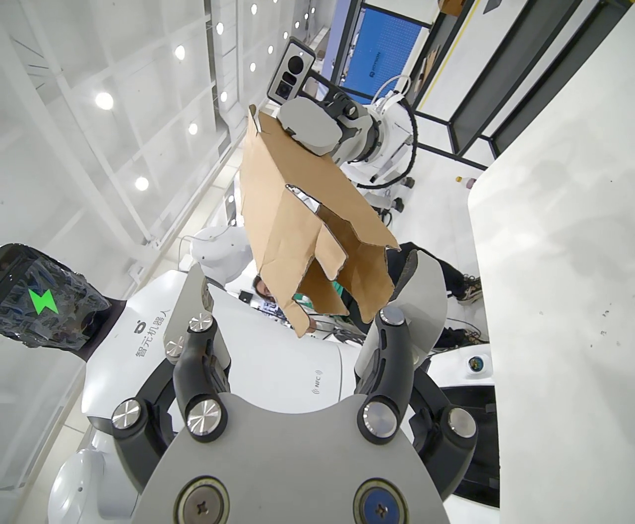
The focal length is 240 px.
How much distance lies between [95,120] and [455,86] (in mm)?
3883

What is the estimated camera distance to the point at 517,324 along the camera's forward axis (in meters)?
0.317

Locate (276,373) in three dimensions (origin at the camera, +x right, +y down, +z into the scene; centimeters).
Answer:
(-4.0, 19.2, 40.0)

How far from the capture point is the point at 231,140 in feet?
15.585

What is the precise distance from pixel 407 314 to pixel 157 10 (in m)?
4.350

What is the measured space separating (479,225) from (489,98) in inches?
36.48

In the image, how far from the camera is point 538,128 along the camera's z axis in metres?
0.350

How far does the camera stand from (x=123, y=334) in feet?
1.216

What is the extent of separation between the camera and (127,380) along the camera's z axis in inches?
13.13

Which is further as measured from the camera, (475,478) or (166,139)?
(166,139)

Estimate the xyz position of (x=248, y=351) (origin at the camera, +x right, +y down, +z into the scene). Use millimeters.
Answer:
(-88, 157, 407)

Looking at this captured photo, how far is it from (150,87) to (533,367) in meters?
4.303

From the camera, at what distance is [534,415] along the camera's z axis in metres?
0.256

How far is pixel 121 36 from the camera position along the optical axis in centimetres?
245.6

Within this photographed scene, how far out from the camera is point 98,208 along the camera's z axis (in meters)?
2.942

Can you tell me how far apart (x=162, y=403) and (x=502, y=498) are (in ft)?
1.395

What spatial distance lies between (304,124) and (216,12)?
15.988 feet

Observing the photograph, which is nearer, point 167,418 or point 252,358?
point 167,418

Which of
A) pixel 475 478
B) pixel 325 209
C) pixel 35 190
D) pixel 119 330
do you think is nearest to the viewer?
pixel 325 209

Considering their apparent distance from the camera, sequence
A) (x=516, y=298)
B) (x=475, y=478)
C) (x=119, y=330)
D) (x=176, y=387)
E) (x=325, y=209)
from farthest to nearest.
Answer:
(x=475, y=478)
(x=119, y=330)
(x=516, y=298)
(x=325, y=209)
(x=176, y=387)

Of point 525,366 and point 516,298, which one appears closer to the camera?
point 525,366

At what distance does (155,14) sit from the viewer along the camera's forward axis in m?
2.639

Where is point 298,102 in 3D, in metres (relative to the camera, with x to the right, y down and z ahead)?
(-0.001, -0.148, 0.221)
